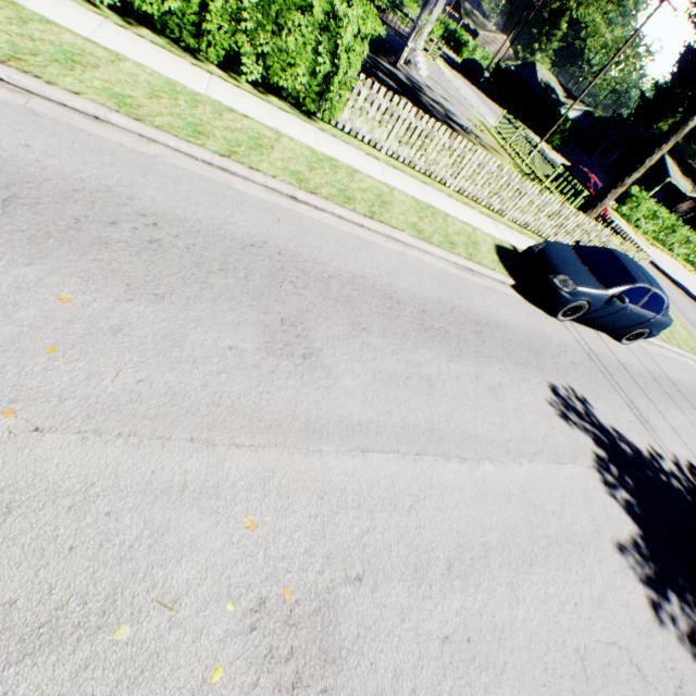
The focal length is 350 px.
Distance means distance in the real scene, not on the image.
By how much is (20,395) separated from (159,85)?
225 inches

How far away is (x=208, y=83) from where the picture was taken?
6660 millimetres

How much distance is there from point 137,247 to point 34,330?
1359mm

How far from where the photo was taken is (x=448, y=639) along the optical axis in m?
2.89

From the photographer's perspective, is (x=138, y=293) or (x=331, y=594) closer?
(x=331, y=594)

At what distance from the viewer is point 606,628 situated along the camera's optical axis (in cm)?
376

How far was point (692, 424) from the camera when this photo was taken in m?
8.83

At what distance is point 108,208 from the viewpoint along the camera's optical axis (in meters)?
3.84

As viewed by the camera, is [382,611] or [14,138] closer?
[382,611]

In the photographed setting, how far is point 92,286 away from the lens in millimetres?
3207

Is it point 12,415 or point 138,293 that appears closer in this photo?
point 12,415

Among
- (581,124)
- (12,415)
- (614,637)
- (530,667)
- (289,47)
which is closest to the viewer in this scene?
(12,415)

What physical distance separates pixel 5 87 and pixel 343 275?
464 centimetres

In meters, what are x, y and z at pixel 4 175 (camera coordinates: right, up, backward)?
(-3.40, 1.71, -3.45)

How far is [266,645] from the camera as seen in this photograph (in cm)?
231

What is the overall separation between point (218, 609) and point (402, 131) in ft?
33.8

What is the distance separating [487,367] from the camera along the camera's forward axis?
5707 mm

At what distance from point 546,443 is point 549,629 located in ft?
8.12

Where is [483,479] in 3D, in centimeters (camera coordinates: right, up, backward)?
(162, -157, -417)

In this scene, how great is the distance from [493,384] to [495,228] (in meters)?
6.60

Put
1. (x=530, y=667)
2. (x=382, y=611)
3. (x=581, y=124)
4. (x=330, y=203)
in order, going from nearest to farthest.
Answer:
(x=382, y=611)
(x=530, y=667)
(x=330, y=203)
(x=581, y=124)

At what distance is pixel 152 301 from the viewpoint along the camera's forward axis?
3.42 metres

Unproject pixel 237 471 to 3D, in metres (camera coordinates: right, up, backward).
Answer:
(-0.91, -1.02, -2.86)
